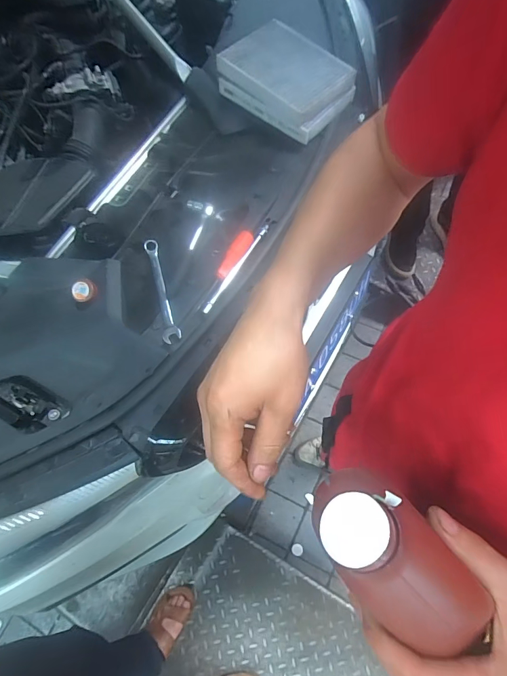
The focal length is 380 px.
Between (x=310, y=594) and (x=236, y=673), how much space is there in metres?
0.30

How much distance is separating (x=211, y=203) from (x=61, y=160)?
34.8 cm

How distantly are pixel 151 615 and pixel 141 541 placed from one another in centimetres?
47.3

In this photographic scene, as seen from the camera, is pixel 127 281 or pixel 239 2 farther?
pixel 239 2

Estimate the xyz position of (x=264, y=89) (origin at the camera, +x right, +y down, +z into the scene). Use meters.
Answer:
(0.021, -0.481, 0.780)

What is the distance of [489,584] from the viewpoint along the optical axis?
8.47 inches

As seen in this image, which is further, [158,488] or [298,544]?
[298,544]

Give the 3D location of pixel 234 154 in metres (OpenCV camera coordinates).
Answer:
(-0.038, -0.366, 0.798)

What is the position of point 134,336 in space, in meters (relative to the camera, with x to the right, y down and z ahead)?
(-0.203, 0.000, 0.645)

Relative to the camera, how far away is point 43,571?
2.141ft

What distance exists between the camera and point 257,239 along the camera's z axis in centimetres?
71.5

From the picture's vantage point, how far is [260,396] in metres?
0.27

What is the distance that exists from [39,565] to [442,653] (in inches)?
27.54

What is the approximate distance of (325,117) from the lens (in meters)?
0.79

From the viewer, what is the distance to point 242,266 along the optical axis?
67.8 cm

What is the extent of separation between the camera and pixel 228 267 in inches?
26.44

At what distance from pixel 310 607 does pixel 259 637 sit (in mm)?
172

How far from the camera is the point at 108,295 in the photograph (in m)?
0.67

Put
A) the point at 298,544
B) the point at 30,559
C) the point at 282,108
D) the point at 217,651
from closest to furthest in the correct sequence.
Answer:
the point at 30,559 < the point at 282,108 < the point at 217,651 < the point at 298,544

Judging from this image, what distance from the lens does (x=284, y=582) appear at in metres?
1.10

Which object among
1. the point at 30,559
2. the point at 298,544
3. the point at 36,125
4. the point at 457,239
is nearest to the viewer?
the point at 457,239

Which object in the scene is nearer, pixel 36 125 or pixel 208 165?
pixel 208 165

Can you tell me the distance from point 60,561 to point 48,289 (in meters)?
0.49
